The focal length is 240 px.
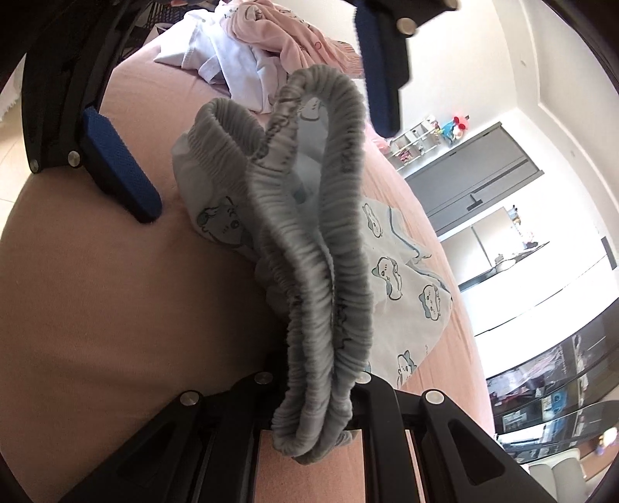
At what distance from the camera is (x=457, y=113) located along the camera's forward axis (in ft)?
5.595

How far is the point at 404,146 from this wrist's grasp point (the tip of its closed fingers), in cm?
236.8

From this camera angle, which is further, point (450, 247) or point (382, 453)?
point (450, 247)

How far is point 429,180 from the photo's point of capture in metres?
2.251

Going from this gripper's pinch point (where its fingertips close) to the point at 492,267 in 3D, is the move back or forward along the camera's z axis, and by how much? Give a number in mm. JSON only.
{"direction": "forward", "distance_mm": 1284}

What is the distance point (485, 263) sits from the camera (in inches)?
57.76

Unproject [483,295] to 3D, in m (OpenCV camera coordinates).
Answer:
(1.278, 0.200, 1.401)

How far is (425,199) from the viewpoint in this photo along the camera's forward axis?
7.403 feet

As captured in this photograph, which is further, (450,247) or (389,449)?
(450,247)

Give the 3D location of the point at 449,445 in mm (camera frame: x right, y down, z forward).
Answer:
(39, 49, 43)

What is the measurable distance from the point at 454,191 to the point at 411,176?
0.545 meters

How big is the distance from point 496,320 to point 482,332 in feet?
0.460

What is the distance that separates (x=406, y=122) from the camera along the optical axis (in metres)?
1.817

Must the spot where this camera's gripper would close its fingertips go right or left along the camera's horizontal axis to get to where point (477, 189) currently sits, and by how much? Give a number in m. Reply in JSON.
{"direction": "right", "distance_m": 1.699}

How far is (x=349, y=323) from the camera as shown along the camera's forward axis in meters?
0.061

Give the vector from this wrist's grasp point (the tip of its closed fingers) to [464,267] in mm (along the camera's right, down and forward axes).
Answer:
(1212, -47, 1457)

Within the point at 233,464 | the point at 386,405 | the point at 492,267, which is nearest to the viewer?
the point at 233,464

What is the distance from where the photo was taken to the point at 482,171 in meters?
1.851

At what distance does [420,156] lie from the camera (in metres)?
2.117

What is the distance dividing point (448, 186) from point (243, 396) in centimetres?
267.8

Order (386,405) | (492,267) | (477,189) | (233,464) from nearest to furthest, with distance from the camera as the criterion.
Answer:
(233,464) < (386,405) < (492,267) < (477,189)

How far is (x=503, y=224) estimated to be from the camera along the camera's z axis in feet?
4.640

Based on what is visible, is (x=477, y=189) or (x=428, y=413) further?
(x=477, y=189)

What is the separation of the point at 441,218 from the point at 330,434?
2502mm

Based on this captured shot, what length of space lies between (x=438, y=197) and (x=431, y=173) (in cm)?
32.5

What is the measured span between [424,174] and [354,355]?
2792 mm

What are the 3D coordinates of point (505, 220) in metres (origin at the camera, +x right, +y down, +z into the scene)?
(1.575, -0.388, 1.410)
